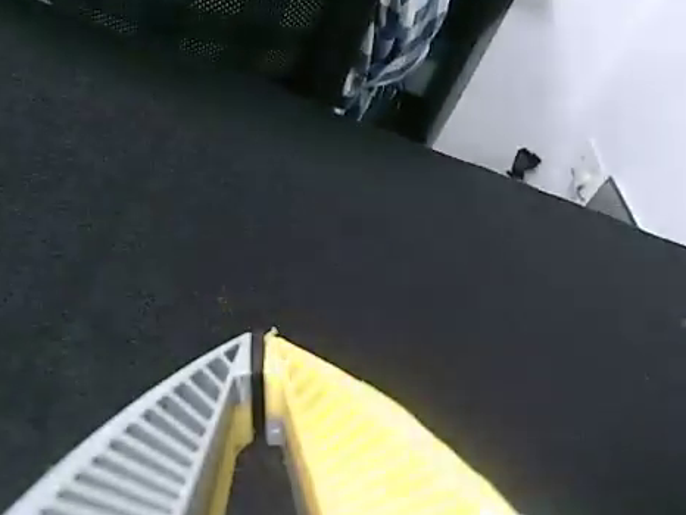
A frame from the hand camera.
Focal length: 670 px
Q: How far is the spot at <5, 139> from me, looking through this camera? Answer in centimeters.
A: Roughly 30.2 cm
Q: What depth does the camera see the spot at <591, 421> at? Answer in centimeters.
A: Roughly 32.3 cm
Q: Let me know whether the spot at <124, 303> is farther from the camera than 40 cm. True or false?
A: False
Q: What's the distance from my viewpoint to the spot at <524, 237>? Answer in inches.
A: Roughly 16.5 in
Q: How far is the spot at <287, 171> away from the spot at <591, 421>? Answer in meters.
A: Roughly 0.197 m
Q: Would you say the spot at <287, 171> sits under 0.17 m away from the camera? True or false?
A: False
